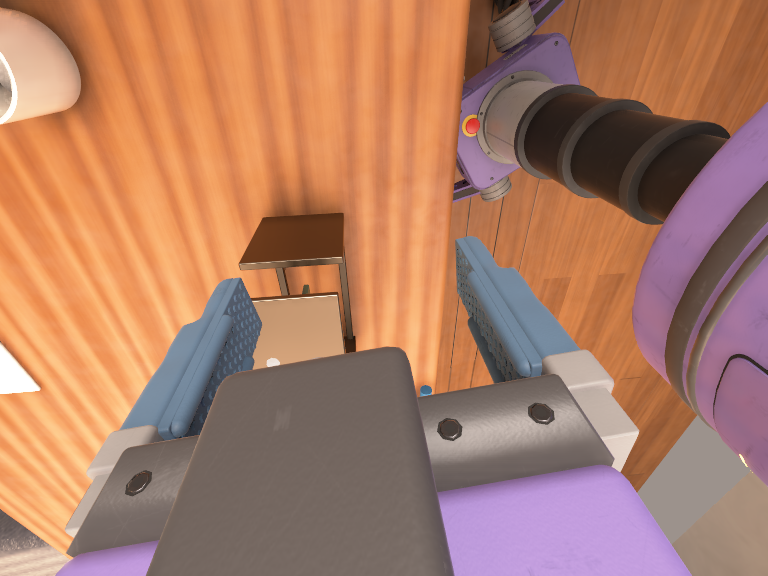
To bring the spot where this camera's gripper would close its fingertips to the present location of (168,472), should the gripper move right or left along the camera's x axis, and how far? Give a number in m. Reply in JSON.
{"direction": "left", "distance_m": 0.028}

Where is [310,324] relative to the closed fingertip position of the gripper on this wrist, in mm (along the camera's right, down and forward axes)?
(-62, 40, 194)

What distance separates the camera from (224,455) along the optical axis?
44 mm

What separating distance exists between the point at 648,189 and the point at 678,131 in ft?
0.213

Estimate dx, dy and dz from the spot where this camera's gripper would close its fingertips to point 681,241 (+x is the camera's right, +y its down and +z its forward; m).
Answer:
(0.217, -0.030, 0.076)

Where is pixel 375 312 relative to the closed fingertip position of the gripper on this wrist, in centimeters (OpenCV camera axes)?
(-0.2, 4.7, 46.7)

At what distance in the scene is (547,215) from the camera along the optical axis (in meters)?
1.391

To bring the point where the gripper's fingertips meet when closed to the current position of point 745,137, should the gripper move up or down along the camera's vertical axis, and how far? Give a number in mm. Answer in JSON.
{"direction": "up", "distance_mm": 90}

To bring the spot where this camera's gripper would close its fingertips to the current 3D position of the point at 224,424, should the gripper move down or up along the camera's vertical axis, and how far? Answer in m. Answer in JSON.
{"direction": "down", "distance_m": 0.021}

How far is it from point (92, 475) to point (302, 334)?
10.94 inches

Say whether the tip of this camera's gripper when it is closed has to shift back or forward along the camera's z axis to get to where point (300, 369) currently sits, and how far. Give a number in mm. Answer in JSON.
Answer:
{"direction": "back", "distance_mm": 103}

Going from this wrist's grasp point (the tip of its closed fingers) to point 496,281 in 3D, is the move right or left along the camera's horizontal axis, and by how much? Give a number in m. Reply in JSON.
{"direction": "right", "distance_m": 0.053}

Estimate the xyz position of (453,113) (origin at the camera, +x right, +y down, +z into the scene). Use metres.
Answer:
(0.092, -0.231, 0.453)

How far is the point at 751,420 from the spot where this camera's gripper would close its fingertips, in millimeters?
251

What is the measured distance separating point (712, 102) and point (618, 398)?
1.663 m

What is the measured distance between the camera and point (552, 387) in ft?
0.230

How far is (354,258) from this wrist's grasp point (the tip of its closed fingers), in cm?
40.6

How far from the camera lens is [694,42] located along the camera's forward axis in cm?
109.8

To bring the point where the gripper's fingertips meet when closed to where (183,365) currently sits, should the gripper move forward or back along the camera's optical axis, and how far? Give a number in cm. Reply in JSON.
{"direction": "back", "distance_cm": 5.1}

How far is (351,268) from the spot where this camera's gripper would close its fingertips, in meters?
0.414
